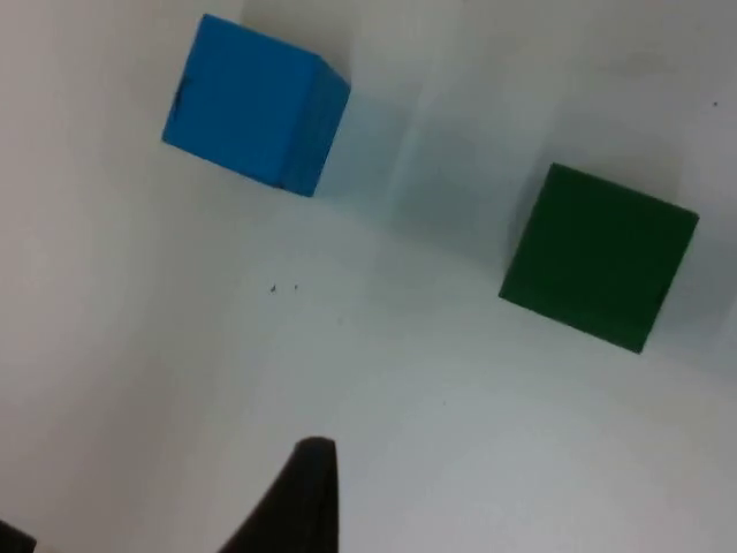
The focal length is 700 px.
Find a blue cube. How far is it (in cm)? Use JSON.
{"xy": [255, 104], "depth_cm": 25.6}
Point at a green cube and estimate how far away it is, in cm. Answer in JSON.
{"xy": [600, 256], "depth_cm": 23.3}
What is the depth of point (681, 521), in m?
0.274
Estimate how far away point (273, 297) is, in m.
0.309
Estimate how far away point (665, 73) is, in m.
0.270
